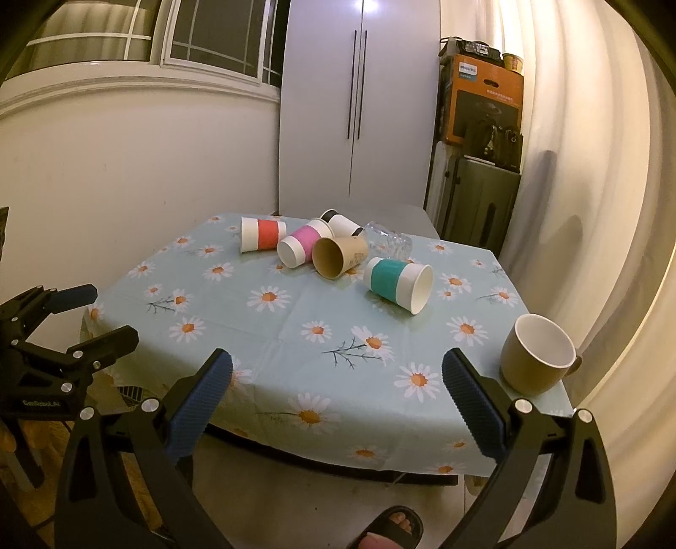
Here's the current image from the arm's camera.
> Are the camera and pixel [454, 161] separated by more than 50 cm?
yes
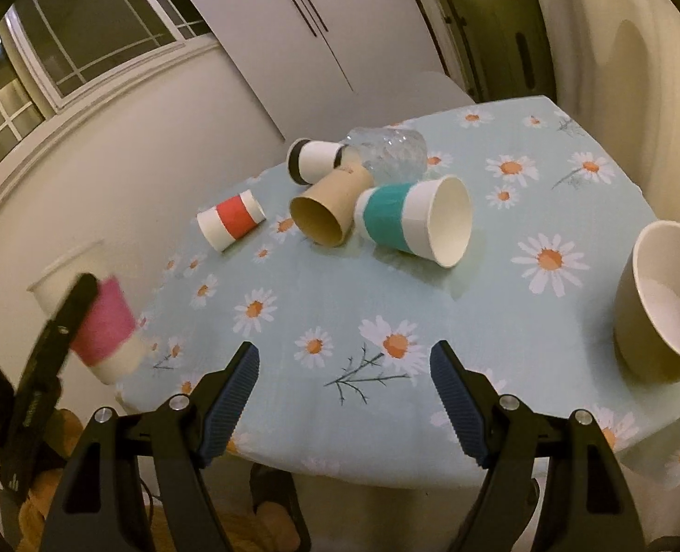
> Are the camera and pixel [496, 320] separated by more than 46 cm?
no
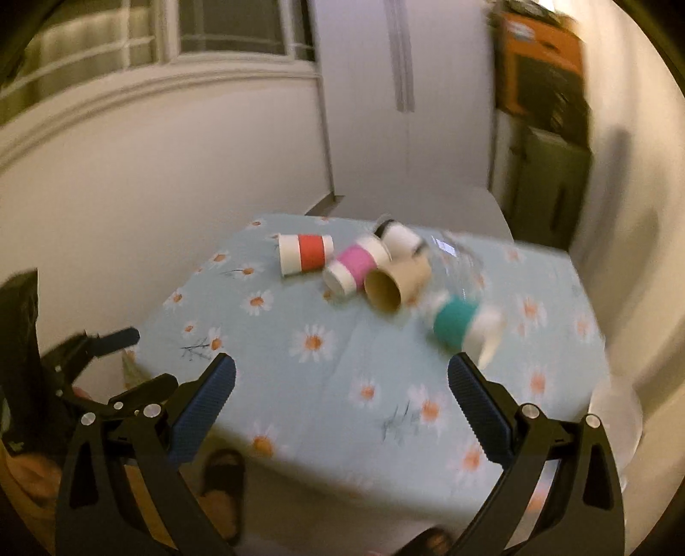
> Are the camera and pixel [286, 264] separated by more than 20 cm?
yes
